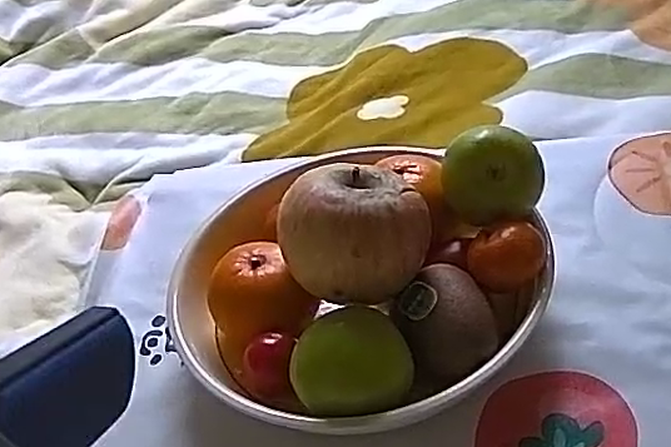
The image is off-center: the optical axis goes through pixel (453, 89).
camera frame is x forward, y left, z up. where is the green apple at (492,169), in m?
(0.458, -0.030, -0.033)
